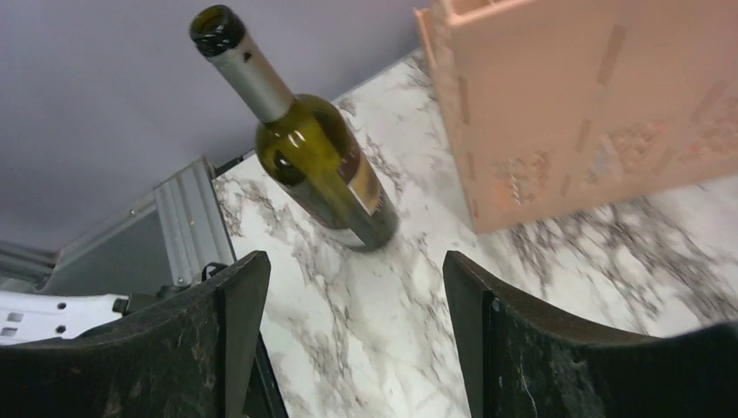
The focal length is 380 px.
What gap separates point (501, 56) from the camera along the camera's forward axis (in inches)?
7.48

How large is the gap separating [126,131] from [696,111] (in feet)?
1.93

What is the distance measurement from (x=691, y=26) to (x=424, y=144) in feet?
0.99

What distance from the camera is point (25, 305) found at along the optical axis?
27.9cm

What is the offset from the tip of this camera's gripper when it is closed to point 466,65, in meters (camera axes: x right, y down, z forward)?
(0.054, -0.094, 0.044)

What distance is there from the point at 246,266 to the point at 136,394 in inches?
2.46

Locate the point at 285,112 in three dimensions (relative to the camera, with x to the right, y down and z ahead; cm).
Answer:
(-5.7, -6.5, 24.9)

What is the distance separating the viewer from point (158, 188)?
0.58 meters

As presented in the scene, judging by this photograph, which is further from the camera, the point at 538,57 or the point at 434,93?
the point at 434,93

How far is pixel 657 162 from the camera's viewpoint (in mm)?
318

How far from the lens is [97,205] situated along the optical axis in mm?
552

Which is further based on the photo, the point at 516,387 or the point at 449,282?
the point at 449,282

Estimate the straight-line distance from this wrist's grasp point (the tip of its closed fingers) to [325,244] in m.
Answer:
0.31

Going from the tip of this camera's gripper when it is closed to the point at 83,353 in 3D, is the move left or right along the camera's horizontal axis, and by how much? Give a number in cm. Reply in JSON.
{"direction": "left", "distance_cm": 3.6}

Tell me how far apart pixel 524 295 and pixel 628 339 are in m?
0.04

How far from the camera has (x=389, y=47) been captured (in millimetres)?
562

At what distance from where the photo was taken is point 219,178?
0.55 meters

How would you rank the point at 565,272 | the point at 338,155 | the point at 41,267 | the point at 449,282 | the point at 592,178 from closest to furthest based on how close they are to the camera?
the point at 449,282 < the point at 338,155 < the point at 592,178 < the point at 565,272 < the point at 41,267

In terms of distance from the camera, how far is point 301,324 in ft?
1.39

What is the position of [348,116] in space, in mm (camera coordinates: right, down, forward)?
(-32, -133, 530)

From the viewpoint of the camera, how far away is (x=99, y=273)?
545 millimetres

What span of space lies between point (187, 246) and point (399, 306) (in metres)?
0.31

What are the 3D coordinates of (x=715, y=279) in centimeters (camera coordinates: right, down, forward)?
(30.5, 6.1, 33.0)

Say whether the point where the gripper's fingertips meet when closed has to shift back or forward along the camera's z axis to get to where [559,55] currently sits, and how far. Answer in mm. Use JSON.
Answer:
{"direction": "forward", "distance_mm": 46}

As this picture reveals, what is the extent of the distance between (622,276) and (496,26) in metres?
0.29

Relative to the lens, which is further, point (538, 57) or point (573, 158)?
point (573, 158)

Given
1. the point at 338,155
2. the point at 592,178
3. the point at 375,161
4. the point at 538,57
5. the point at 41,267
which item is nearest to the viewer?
the point at 538,57
